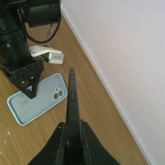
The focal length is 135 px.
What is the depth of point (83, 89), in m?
0.458
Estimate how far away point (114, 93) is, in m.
0.533
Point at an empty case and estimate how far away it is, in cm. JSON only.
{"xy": [35, 101], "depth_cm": 34.3}
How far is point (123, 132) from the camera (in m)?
0.489
